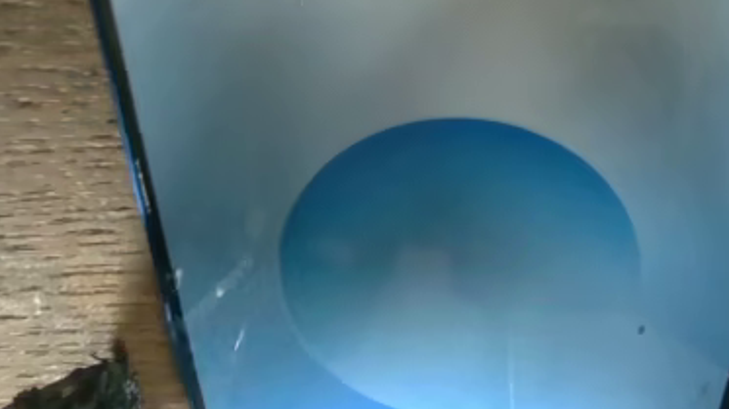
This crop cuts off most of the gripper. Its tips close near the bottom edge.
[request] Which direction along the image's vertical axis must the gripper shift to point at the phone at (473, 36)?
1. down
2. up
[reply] 2
